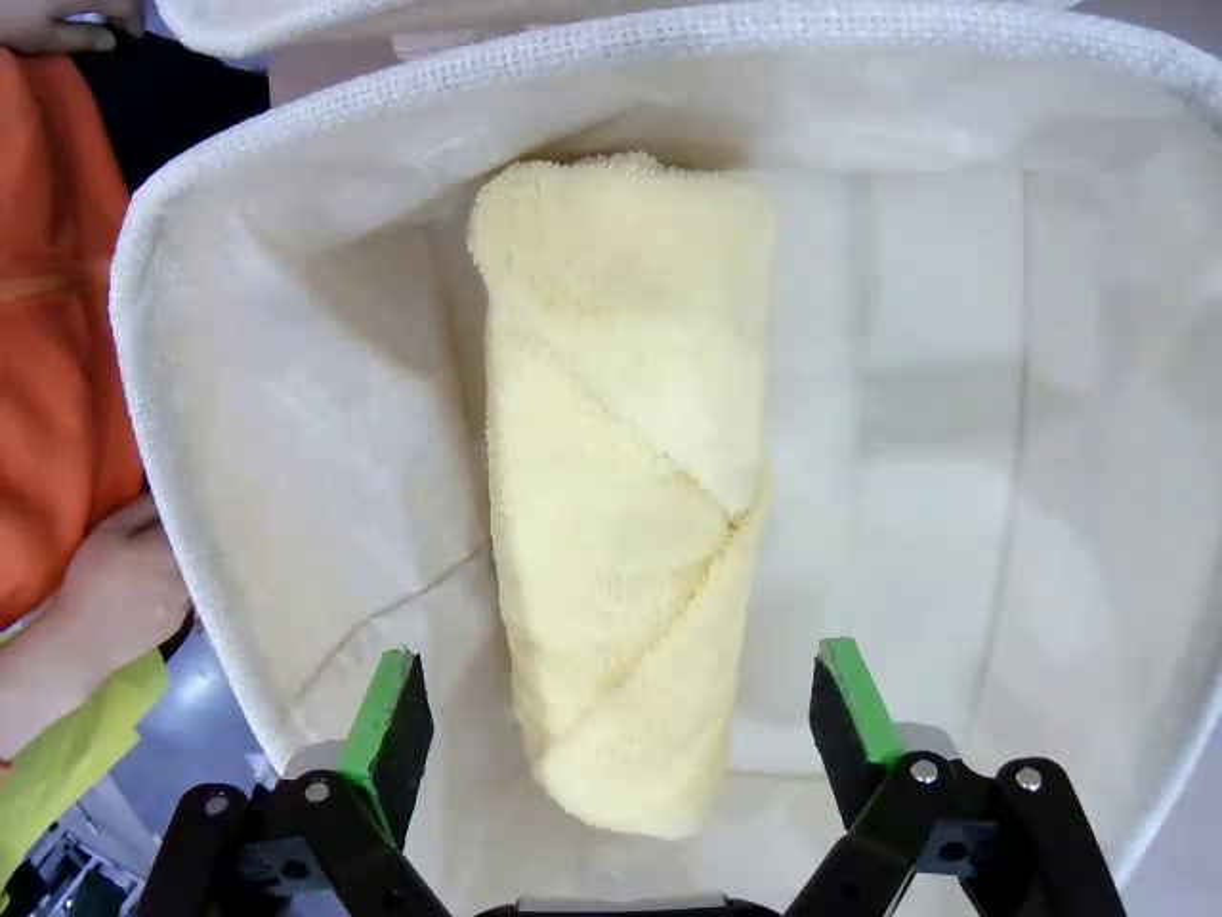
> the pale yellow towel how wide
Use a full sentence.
For the pale yellow towel, the width is 0.08 meters.
